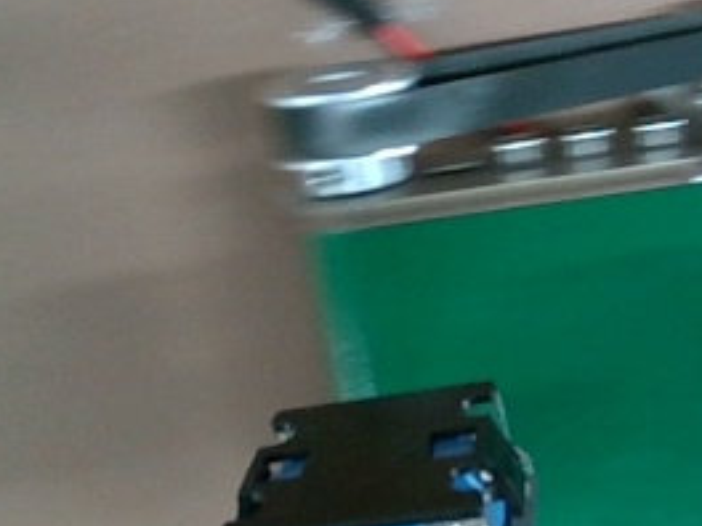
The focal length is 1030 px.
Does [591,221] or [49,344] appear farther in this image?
[49,344]

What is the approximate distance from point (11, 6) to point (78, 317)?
0.267 ft

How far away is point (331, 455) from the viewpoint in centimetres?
14.1

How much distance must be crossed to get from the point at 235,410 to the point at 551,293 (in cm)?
12.0

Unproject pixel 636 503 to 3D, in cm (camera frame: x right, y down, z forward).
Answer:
(6.4, 5.4, 22.6)

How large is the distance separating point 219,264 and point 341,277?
79mm

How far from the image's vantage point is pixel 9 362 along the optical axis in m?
0.29

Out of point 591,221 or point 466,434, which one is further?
point 591,221

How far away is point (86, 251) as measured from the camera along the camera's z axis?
276mm

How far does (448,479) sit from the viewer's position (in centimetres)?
13.0

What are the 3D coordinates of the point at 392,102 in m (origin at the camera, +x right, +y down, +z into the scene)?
(0.008, -0.030, 0.194)

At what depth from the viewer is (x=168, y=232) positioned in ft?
0.90

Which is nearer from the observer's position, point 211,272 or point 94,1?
point 94,1

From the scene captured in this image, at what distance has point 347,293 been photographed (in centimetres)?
20.8

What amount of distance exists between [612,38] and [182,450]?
16.6 cm

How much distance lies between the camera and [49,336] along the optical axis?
28.5 centimetres

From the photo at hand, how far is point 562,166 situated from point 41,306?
149 mm

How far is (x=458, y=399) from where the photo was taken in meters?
0.15

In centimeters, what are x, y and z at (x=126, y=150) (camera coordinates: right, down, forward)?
(-5.5, -2.8, 26.6)

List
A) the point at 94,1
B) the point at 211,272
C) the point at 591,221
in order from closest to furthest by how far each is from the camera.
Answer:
the point at 591,221, the point at 94,1, the point at 211,272

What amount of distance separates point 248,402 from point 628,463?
4.50 inches

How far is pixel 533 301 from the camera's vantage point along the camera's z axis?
207 mm

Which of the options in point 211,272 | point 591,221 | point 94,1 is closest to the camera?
point 591,221
